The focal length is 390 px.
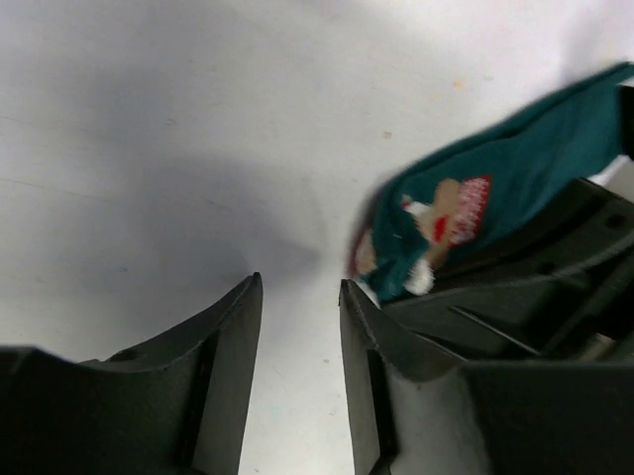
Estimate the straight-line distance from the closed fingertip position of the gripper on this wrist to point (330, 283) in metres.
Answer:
0.04

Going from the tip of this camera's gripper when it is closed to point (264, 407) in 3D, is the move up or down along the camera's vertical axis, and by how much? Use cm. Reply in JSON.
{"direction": "down", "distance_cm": 6.9}

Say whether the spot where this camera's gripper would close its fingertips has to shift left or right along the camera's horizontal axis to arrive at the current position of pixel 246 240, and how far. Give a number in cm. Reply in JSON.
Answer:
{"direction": "left", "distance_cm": 2.0}

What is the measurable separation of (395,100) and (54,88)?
0.374ft

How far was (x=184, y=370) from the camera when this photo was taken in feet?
0.21

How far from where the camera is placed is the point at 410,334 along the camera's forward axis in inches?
3.60

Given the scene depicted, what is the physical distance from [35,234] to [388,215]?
0.13 metres

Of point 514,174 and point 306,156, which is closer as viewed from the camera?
point 306,156

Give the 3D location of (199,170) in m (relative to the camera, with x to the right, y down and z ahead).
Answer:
(-0.036, -0.021, 0.120)

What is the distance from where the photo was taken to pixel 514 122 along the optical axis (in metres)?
0.21

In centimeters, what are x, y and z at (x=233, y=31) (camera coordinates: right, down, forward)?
(-2.3, -5.8, 10.6)

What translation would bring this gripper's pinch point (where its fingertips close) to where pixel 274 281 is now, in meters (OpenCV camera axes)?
(-0.011, 0.000, 0.013)

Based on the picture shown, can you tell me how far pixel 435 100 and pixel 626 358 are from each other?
141mm

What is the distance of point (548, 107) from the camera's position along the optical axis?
0.729ft

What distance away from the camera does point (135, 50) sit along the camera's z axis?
9.5cm

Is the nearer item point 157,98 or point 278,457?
point 157,98

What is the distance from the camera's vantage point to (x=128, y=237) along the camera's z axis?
0.12 m

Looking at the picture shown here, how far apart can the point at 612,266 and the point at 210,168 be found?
0.565 feet

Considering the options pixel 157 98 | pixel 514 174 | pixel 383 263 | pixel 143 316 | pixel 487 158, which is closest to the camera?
pixel 157 98

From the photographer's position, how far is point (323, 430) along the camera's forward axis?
0.25m

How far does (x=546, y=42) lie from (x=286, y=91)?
15.2 centimetres

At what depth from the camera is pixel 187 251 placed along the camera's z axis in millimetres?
131

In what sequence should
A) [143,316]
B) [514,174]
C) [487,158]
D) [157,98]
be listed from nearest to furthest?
[157,98]
[143,316]
[487,158]
[514,174]

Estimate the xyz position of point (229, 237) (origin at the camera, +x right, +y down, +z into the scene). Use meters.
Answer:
(-0.031, -0.001, 0.138)

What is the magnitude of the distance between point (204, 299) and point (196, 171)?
0.05 metres

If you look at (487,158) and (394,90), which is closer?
(394,90)

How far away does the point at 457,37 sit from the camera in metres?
0.16
